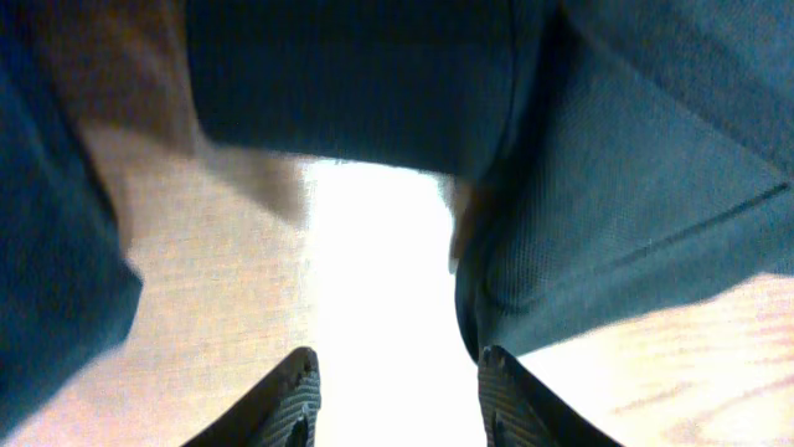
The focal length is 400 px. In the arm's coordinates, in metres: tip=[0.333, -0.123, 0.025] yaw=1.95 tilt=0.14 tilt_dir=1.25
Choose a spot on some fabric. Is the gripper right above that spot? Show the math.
Fabric: at (70, 284)
Going straight down, the gripper lands at: (385, 271)
Error right in the picture: about -0.050 m
Error up in the picture: about 0.038 m, ignoring height (the point only appears below the landing spot because of the viewpoint)
Picture right, in the arm's axes = (cos(yaw), sin(yaw)) = (cos(1.95), sin(1.95)) = (-0.370, 0.929)
Picture up, in the arm's axes = (-sin(yaw), cos(yaw)) = (-0.929, -0.370)
Move = error right * picture right + error up * picture up = -0.050 * (-0.370, 0.929) + 0.038 * (-0.929, -0.370) = (-0.017, -0.061) m
Target = tip + move = (0.333, -0.123) + (-0.017, -0.061) = (0.316, -0.184) m
Distance to move = sqrt((-0.017)^2 + (-0.061)^2) = 0.063 m
Lined up (within 0.02 m)? 0.063 >= 0.02, so no
